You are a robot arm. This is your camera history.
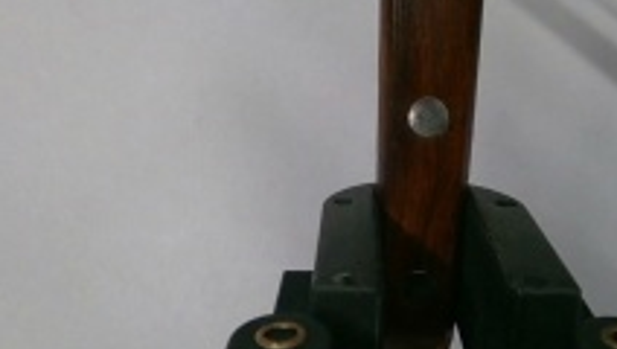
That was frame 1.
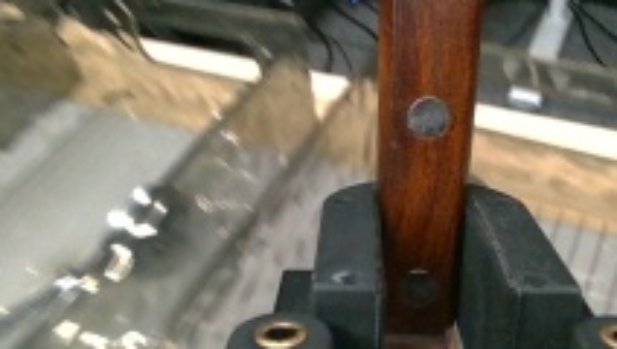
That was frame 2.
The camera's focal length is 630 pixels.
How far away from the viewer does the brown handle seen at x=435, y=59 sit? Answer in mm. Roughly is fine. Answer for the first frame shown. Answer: roughly 80 mm
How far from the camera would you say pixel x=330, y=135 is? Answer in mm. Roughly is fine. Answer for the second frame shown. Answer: roughly 263 mm
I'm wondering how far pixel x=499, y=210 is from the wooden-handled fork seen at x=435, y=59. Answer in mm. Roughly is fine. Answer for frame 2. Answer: roughly 24 mm
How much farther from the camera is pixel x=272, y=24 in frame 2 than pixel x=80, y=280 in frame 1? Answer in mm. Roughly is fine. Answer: 149 mm
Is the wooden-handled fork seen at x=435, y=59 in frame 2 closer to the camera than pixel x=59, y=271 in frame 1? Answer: yep
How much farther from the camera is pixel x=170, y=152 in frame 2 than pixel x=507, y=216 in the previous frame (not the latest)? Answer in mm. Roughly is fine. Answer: 280 mm
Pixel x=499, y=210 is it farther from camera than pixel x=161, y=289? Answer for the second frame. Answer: nope
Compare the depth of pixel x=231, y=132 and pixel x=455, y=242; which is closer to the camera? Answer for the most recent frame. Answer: pixel x=455, y=242
